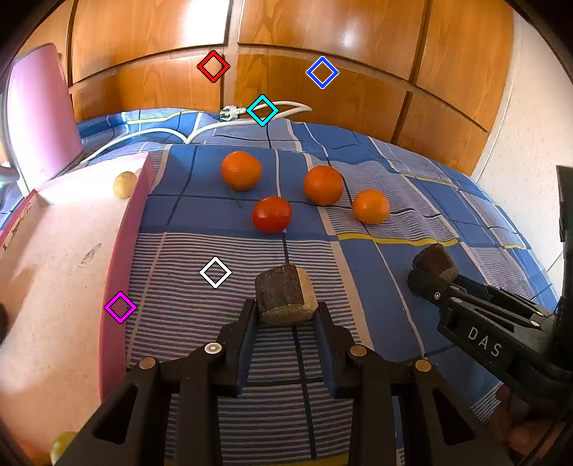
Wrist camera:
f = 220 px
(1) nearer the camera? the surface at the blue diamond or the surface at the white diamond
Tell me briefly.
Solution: The surface at the white diamond.
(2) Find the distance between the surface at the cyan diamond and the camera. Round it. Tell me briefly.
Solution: Close to 0.35 m.
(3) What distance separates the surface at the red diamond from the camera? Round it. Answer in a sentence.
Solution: It's roughly 0.28 m from the lens.
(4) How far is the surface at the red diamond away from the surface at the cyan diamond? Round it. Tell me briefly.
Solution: Roughly 0.14 m in a straight line.
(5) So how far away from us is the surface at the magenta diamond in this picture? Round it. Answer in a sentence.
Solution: Its depth is about 0.09 m.
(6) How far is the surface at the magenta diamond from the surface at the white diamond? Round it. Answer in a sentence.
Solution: My estimate is 0.06 m.
